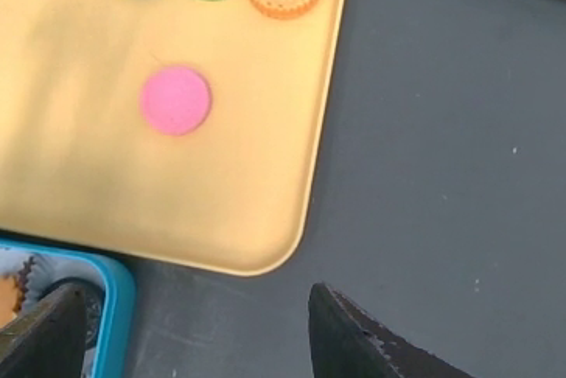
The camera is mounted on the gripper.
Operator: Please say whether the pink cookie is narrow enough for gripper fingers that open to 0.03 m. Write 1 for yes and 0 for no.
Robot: 0
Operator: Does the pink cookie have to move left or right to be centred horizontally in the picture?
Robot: Right.
